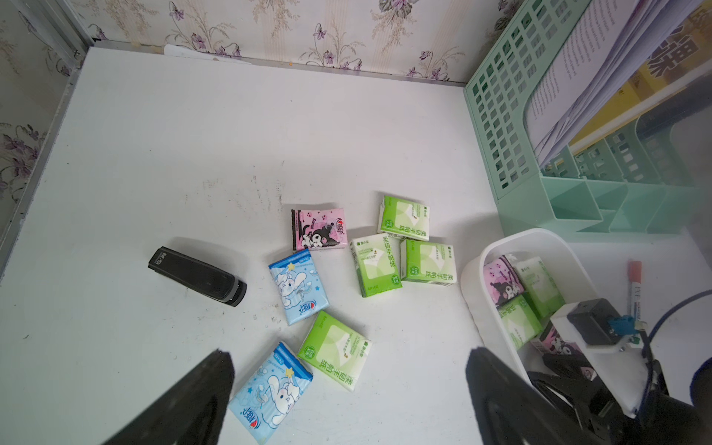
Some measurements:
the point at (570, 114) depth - 31.4 cm.
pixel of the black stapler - (198, 275)
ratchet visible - No.
